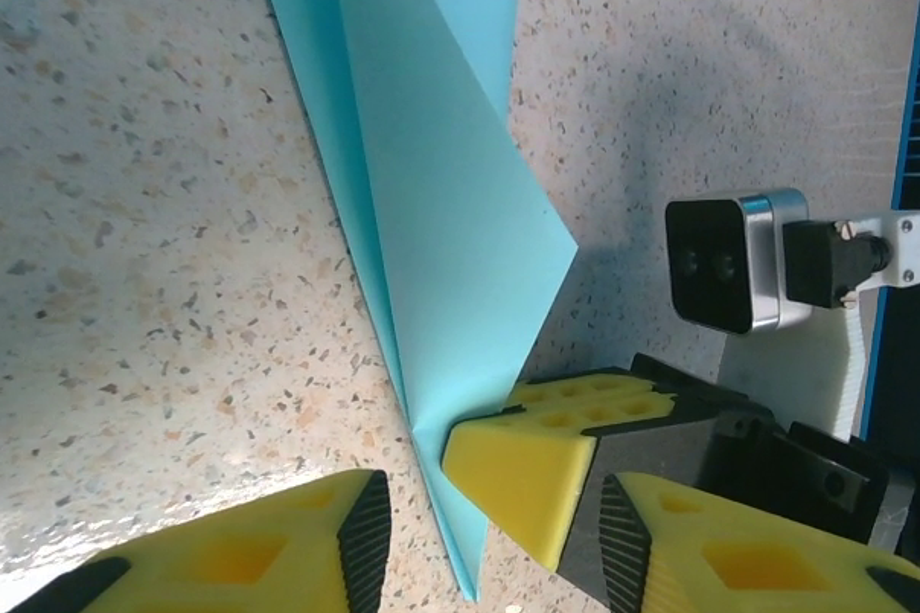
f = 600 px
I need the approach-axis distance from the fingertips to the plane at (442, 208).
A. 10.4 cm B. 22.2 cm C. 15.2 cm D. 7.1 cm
D
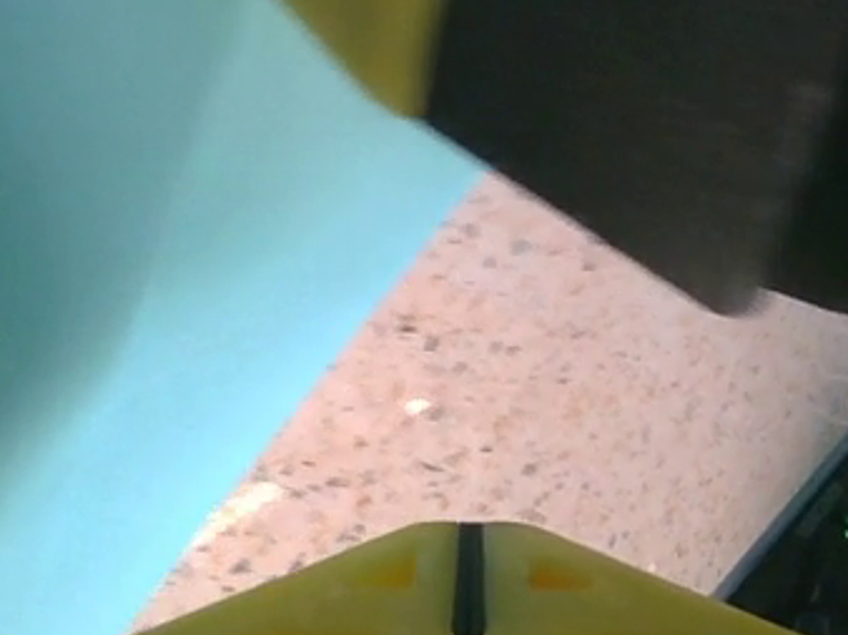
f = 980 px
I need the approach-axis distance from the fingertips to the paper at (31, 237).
1.7 cm.
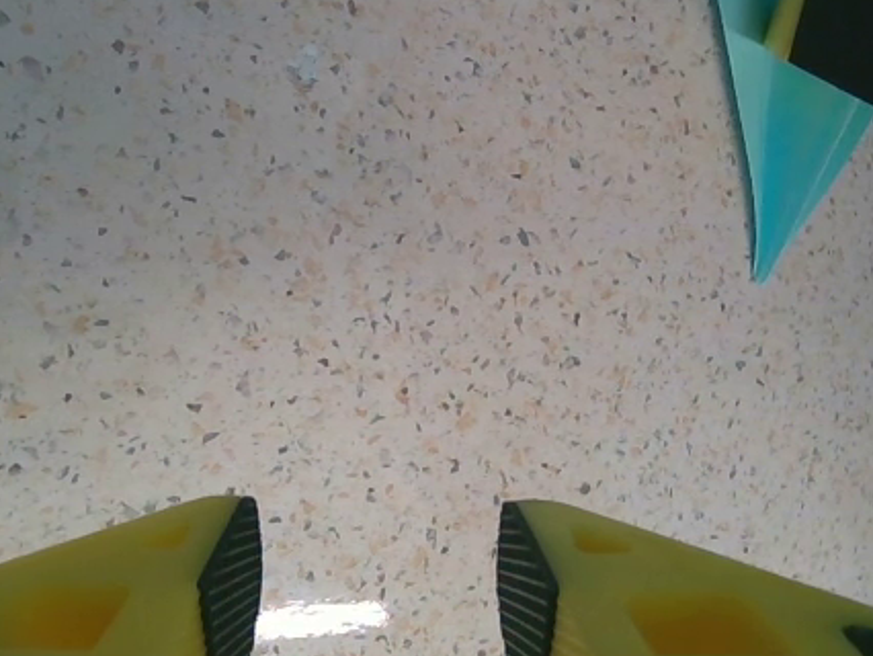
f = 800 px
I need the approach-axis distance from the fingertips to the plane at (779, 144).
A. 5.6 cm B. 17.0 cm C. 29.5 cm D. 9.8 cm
B
